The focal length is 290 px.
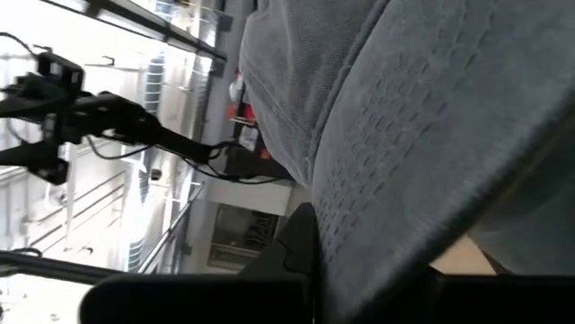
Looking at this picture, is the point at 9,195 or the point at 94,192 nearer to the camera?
the point at 9,195

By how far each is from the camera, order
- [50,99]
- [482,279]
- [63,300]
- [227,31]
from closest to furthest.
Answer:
[482,279] < [50,99] < [63,300] < [227,31]

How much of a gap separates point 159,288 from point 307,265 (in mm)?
34

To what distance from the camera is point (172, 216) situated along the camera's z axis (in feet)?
16.078

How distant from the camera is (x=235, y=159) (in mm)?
706

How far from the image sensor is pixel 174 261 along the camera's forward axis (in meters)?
5.189

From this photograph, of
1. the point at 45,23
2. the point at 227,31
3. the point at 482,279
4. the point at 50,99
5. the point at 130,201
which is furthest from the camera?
the point at 227,31

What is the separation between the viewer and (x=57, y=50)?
8.369ft

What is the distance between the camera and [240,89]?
14.520 ft

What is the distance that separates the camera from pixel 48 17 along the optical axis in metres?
2.389

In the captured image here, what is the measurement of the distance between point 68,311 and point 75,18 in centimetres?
311.4

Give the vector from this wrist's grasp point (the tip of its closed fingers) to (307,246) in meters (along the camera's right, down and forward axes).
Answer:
(-0.006, 0.001, -0.039)

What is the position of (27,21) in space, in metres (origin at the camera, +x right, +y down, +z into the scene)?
(-2.022, -1.105, 2.228)

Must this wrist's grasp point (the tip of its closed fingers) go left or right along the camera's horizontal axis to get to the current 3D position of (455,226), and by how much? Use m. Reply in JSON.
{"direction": "right", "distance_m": 0.019}

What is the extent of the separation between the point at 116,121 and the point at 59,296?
12.005 feet

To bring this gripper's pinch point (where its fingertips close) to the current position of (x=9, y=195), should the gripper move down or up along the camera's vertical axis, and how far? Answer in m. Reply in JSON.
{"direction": "down", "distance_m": 0.248}

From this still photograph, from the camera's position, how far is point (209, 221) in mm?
5307

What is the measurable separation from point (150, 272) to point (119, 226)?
118.7cm

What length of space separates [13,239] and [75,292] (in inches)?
42.36

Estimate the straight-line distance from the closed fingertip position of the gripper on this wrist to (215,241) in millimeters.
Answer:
5573

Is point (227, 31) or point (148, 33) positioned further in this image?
point (227, 31)

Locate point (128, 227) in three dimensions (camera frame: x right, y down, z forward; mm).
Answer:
(-2283, 894, 4093)

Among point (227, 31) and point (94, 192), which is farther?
point (227, 31)

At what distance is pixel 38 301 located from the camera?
9.154ft

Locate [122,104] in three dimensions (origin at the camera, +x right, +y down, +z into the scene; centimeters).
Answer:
(-28.6, -10.2, 49.5)

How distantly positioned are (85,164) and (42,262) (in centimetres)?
300.7

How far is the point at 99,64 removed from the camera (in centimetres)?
307.4
